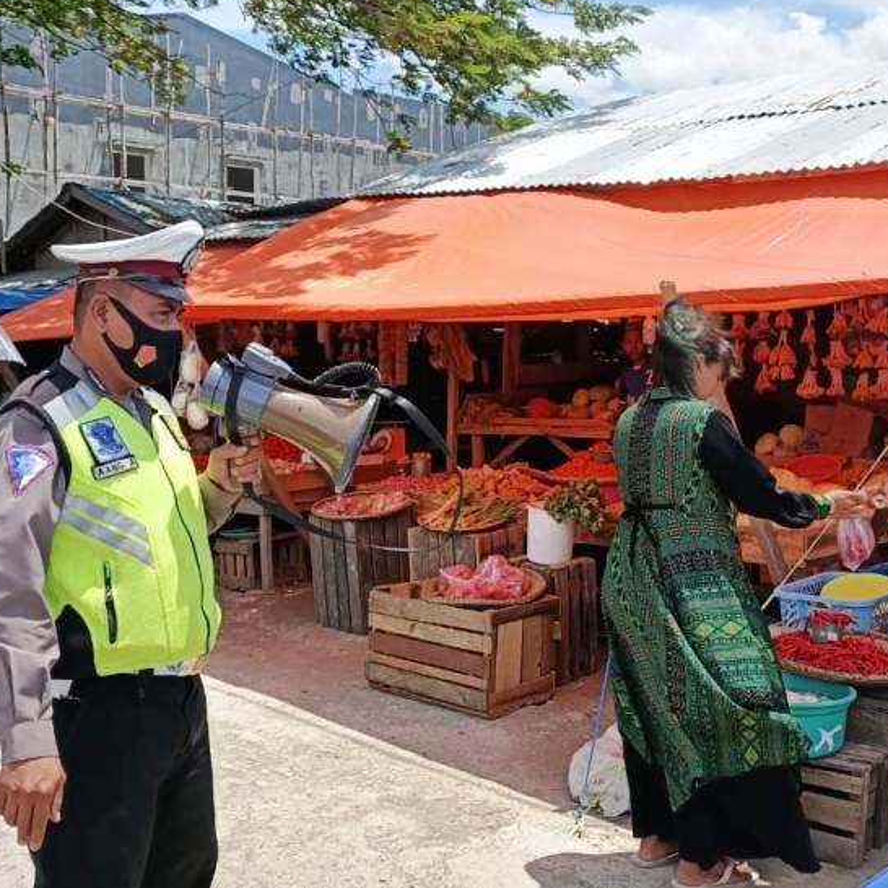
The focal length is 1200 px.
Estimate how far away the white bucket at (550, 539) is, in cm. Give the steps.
Edges: (540, 505), (540, 565)
Real size ≈ 34.5 cm
Size in pixels = 565 - 505 = 60 px
Depth = focal length × real size / size in pixels = 1200 × 34.5 / 60 = 690.0 cm
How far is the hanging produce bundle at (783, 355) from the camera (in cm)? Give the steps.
Edges: (785, 328), (785, 382)
Real size ≈ 37.1 cm
Size in pixels = 382 - 328 = 54 px
Depth = focal length × real size / size in pixels = 1200 × 37.1 / 54 = 824.4 cm
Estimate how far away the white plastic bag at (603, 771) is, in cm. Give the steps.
Edges: (609, 725), (609, 818)
Real size ≈ 38.9 cm
Size in pixels = 818 - 725 = 93 px
Depth = focal length × real size / size in pixels = 1200 × 38.9 / 93 = 501.9 cm
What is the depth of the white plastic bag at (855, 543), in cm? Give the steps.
Edges: (855, 515), (855, 570)
Real size ≈ 23.5 cm
Size in pixels = 570 - 515 = 55 px
Depth = focal length × real size / size in pixels = 1200 × 23.5 / 55 = 512.7 cm
